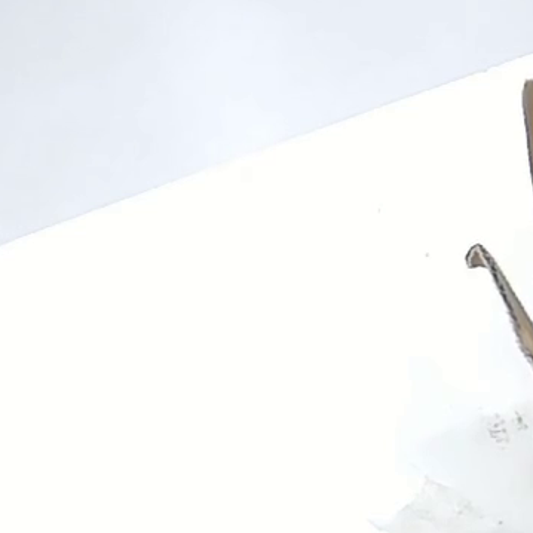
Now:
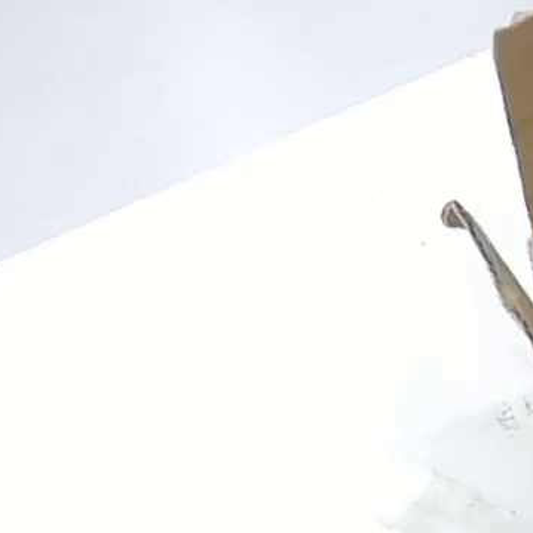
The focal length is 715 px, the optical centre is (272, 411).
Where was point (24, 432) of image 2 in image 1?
[23, 416]
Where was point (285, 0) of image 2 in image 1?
out of view
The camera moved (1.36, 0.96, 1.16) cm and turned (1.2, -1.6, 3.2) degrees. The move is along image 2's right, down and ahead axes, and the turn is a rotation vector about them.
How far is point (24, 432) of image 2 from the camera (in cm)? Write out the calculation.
Match in image 1: (23, 416)
Lens distortion: small
Corrected for the turn = (23, 416) rotated by (-1.2, 1.6, -3.2) degrees = (46, 444)
Parallax in x = 46 - 24 = 22 px
Pixels from centre = 46 - 272 = -226 px
Depth = (focal length × move right - pixels from centre × move ahead) / parallax = (715 × 1.36 - (-226) × 1.16) / 22 = (972.4 - (-262.16)) / 22 = 1234.56 / 22 = 56.1 cm
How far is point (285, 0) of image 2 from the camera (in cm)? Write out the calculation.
Match in image 1: out of view, so can't triangulate
Depth by eye ≈ 147.5 cm
